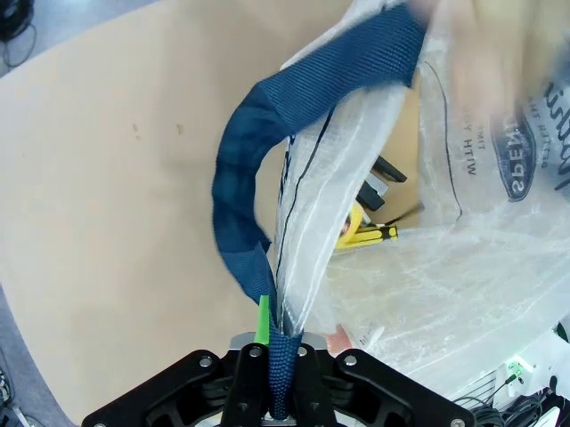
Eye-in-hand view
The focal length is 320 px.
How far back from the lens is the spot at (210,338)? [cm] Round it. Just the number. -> 42
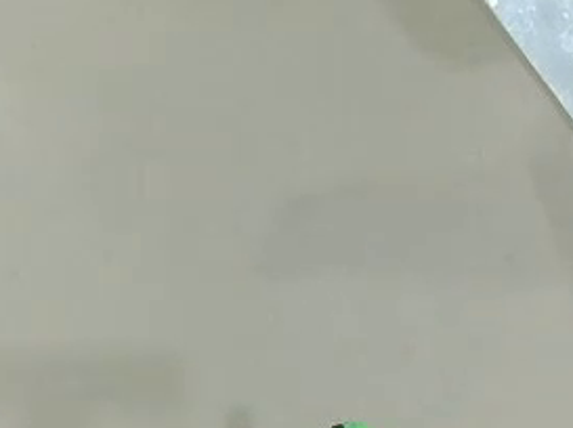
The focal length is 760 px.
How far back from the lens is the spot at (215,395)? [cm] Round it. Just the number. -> 26
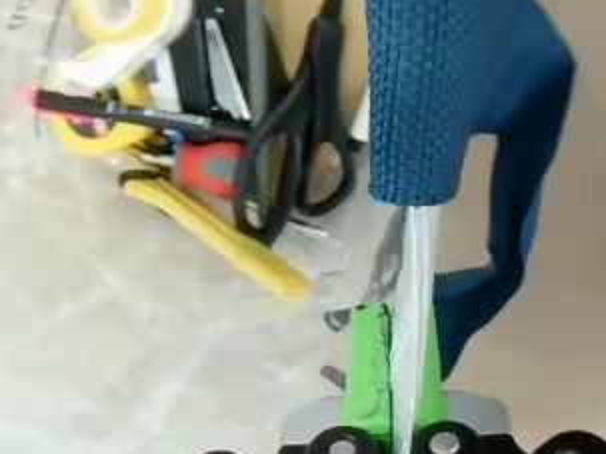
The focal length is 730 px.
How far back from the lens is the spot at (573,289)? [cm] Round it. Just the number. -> 39
